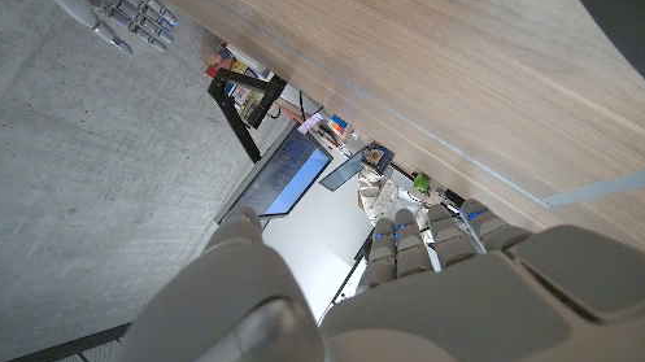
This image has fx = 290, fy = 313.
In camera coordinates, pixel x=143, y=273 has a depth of 5.7 feet.
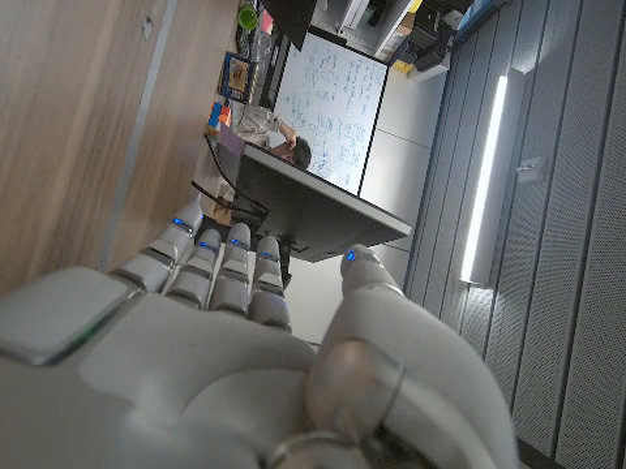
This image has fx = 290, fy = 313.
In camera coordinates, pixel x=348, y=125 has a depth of 6.9 feet.
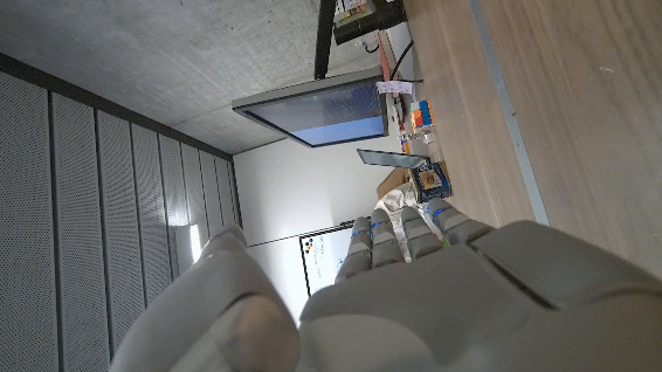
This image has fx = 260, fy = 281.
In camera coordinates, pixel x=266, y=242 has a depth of 7.8 feet.
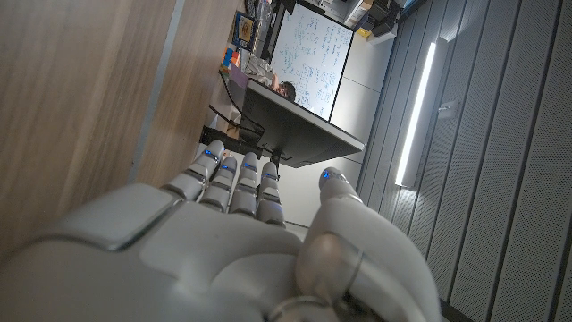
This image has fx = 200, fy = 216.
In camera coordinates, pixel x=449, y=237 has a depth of 4.3 feet.
